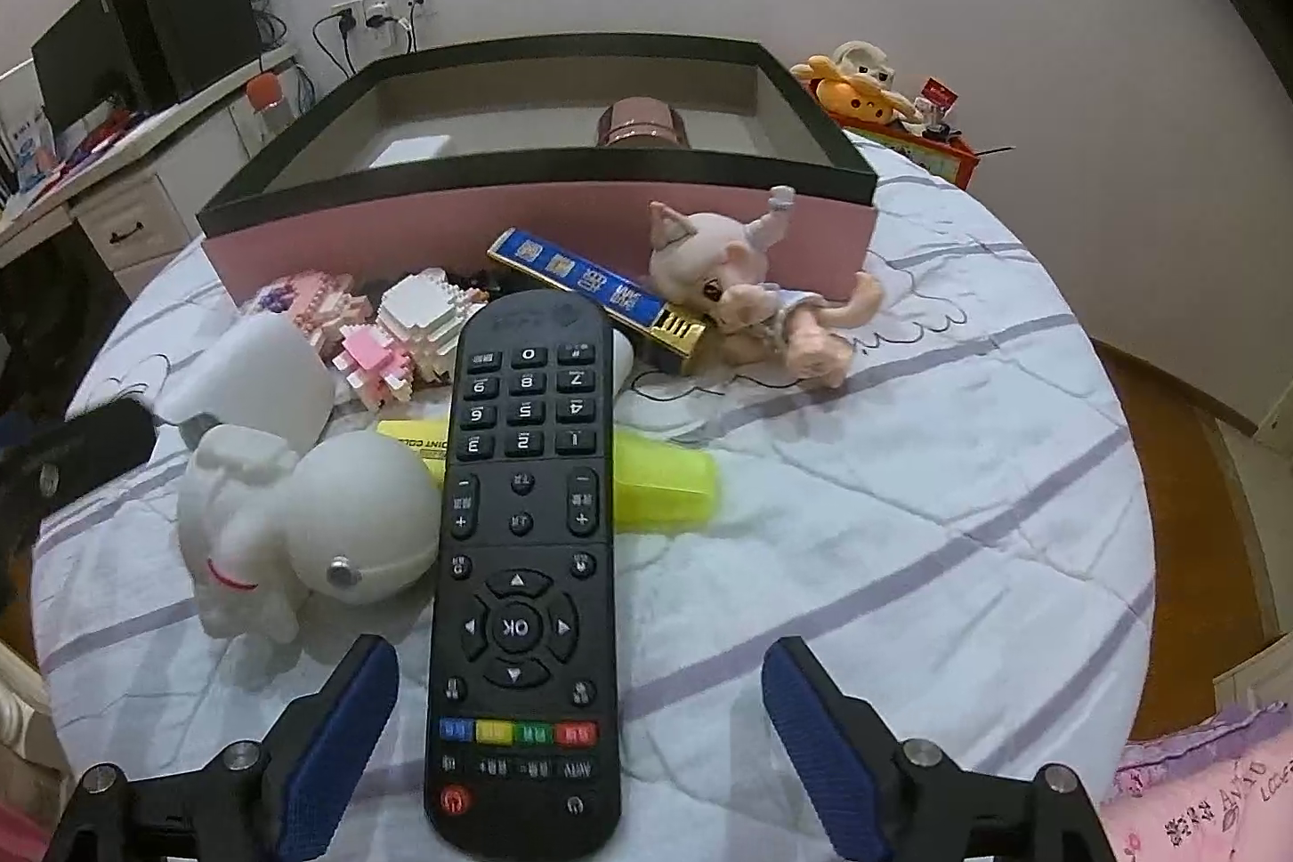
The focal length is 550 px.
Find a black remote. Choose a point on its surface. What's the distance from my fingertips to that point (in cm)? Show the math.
Where the fingertips would meet: at (581, 652), depth ≈ 12.9 cm
Black remote: at (521, 744), depth ≈ 10.9 cm
Ahead = object depth - fingertip depth = 10.9 - 12.9 = -2.0 cm
Right of the fingertips ≈ -1.3 cm
Down from the fingertips ≈ 1.5 cm
Total distance = sqrt(ahead^2 + right^2 + down^2) = sqrt((-2.0)^2 + (-1.3)^2 + 1.5^2) = 2.8 cm
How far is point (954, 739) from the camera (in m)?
0.106
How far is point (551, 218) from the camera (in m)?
0.181
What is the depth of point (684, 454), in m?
0.145
